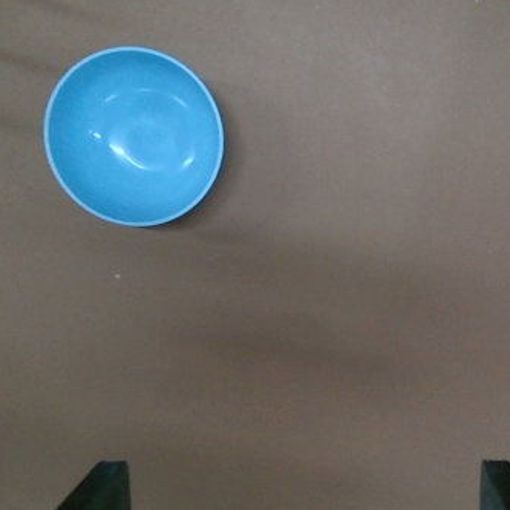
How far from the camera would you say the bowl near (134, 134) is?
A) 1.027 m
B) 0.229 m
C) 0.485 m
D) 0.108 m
C
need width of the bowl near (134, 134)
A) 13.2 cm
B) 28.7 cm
A
